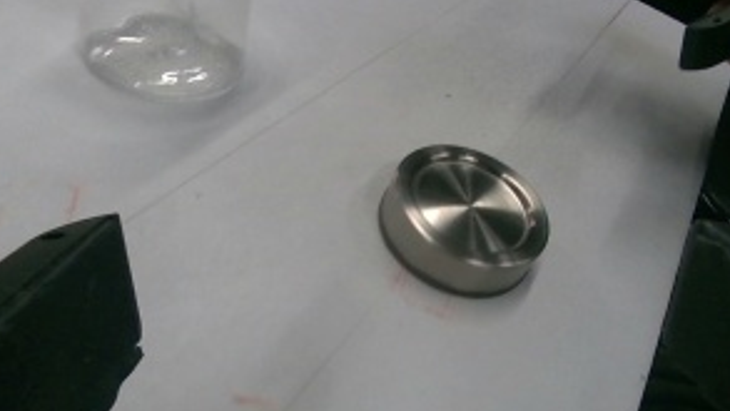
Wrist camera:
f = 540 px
Input: Would a robot be mistaken if it reported that the jar appears left of the lid in the camera image? Answer in JSON.
Output: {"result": "no"}
Input: Counting pixel columns from the left edge, does the jar come after the middle column? Answer in JSON.
Output: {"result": "no"}
Input: Scrolling through this picture from its lower end, which of the jar or the lid do you come across first? Answer in JSON.
Output: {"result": "the lid"}
